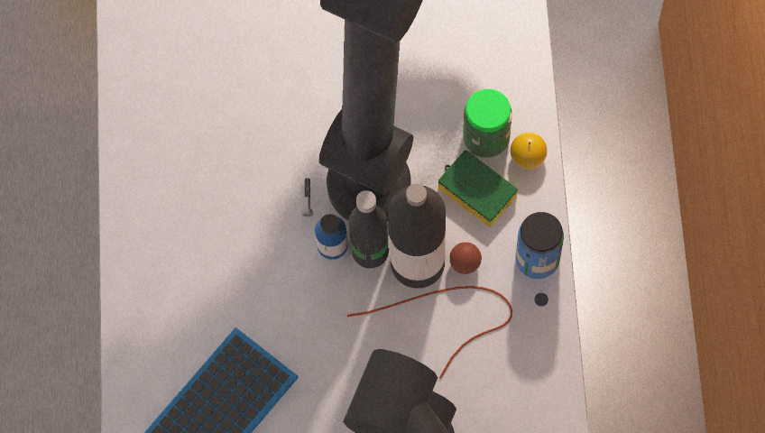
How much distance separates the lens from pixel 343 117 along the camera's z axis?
311.9 cm

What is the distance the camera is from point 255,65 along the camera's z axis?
3470 mm

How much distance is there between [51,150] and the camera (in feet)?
14.358

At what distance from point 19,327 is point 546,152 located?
1.380 meters

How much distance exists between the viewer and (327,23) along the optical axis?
3.495m

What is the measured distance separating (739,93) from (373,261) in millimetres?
714

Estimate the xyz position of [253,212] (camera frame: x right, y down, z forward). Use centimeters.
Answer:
(-21.0, -0.7, 337.7)

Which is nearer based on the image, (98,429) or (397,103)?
(397,103)

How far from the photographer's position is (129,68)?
347.3 centimetres

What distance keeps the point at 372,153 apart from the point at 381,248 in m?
0.180

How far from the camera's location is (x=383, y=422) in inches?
116.39

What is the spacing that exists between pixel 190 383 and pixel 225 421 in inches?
3.36

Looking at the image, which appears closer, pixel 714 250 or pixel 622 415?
pixel 714 250

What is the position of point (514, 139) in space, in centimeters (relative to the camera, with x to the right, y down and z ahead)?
(21.6, -12.6, 336.9)

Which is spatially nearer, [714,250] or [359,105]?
[359,105]

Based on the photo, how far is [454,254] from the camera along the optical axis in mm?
3296

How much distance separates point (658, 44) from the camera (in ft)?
14.539
